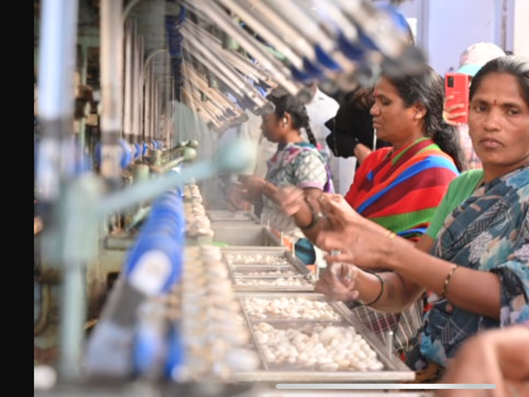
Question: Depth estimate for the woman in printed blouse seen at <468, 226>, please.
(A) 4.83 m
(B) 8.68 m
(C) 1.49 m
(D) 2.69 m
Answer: (D) 2.69 m

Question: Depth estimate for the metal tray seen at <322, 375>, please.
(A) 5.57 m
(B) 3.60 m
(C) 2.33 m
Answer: (C) 2.33 m

